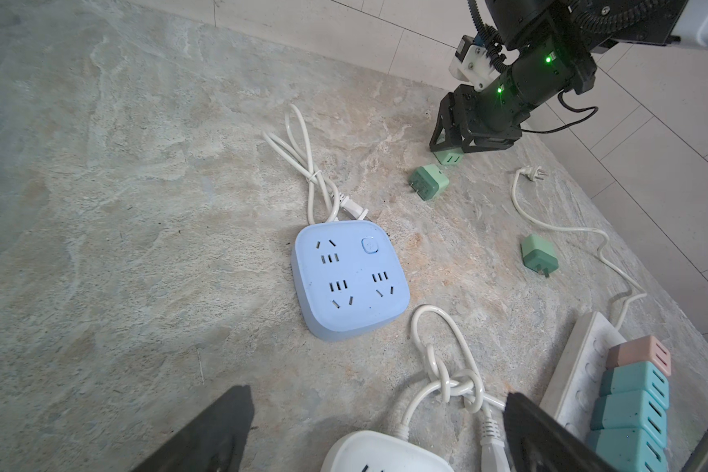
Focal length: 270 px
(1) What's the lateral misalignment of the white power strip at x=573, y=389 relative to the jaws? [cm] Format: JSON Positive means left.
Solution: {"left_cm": -19.8}
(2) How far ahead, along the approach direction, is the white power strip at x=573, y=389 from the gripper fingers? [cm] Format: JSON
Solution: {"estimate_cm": 12.0}
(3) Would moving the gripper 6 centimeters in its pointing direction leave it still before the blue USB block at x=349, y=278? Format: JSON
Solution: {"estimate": true}
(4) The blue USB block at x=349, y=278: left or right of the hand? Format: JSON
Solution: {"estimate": "left"}
